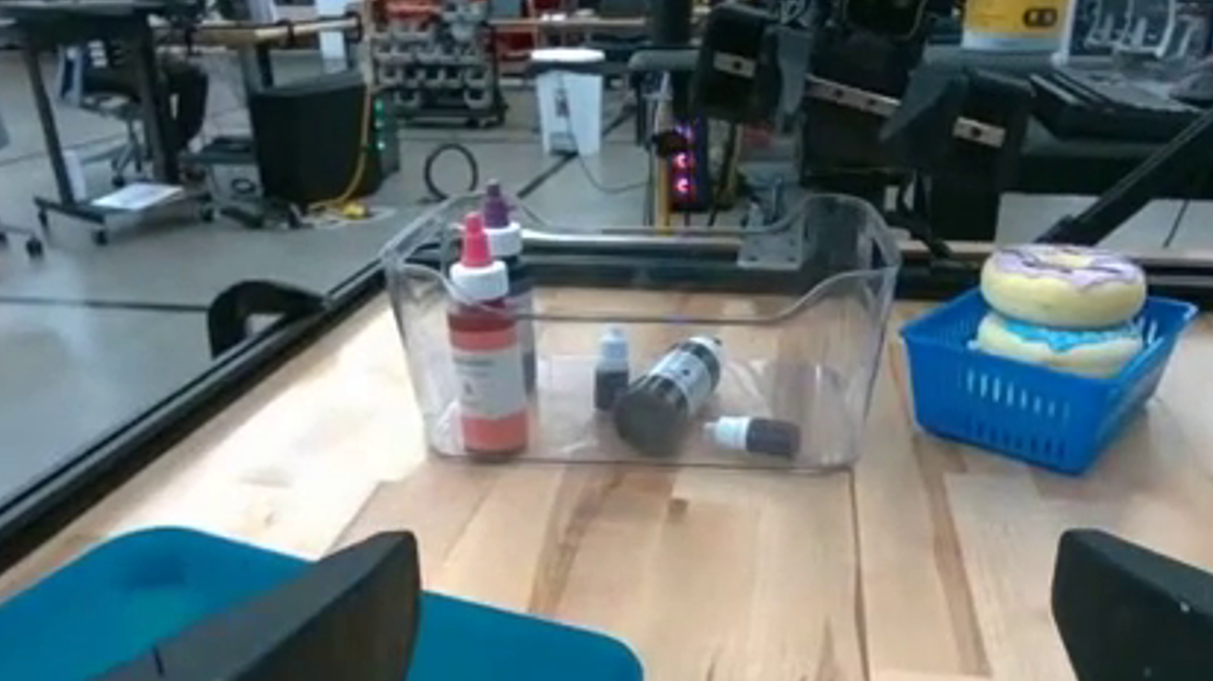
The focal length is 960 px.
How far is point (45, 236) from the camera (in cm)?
407.8
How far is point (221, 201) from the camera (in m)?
4.243
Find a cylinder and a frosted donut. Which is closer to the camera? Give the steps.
Cylinder: at (1017, 13), depth ≈ 99.8 cm
Frosted donut: at (1055, 286), depth ≈ 47.7 cm
Compare the depths: 47.7 < 99.8
Closer: frosted donut
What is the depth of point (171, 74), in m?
4.240
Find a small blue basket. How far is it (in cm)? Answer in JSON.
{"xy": [1023, 409], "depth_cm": 47.1}
